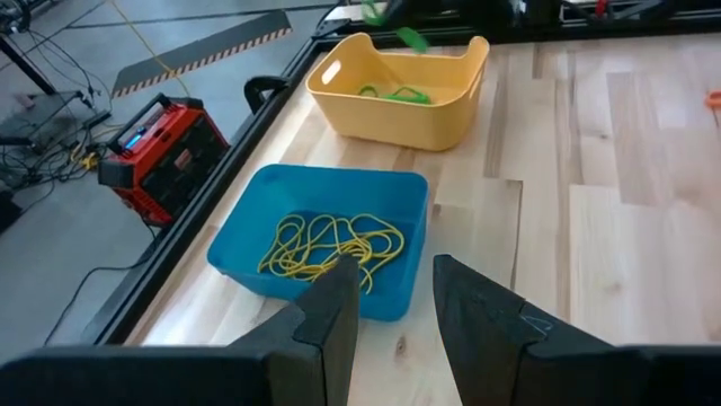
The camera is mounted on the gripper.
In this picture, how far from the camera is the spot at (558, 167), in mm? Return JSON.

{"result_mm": 385}

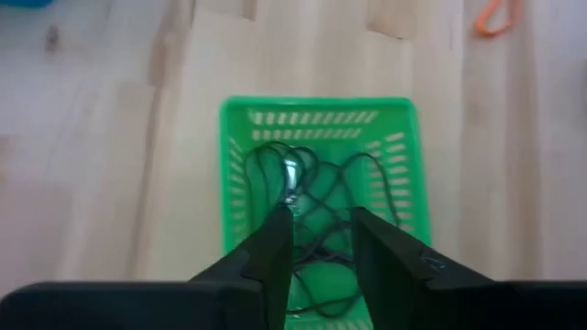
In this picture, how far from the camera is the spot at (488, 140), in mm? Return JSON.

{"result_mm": 247}

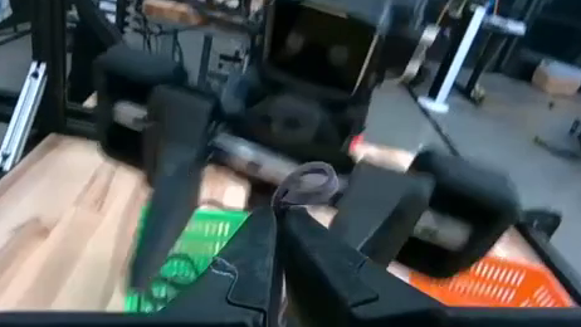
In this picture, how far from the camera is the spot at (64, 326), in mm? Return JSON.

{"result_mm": 32}

